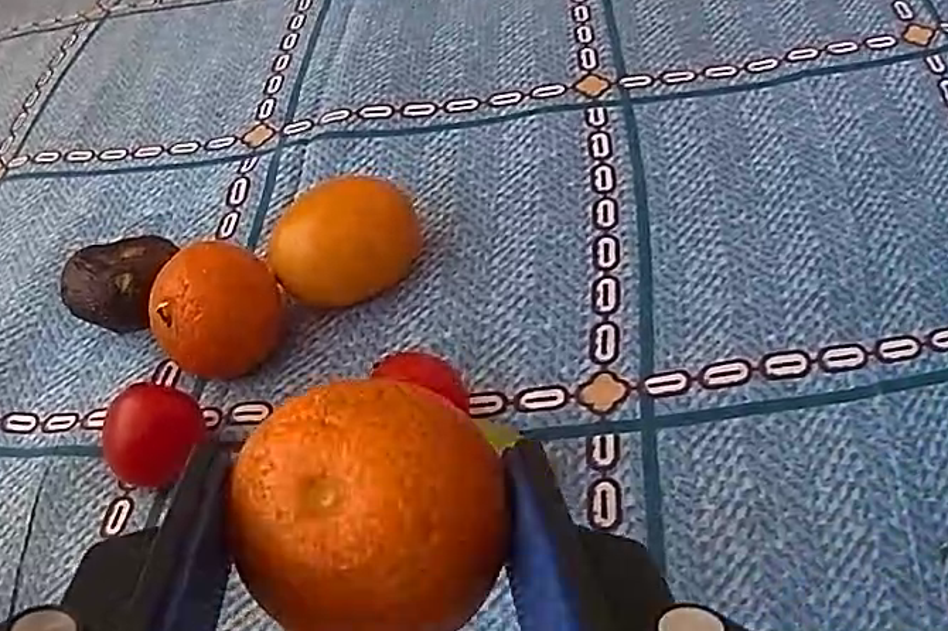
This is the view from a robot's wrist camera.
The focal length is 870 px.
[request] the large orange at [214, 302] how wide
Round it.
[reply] 4 cm.
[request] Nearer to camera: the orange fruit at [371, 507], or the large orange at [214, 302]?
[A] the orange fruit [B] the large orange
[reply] [A] the orange fruit
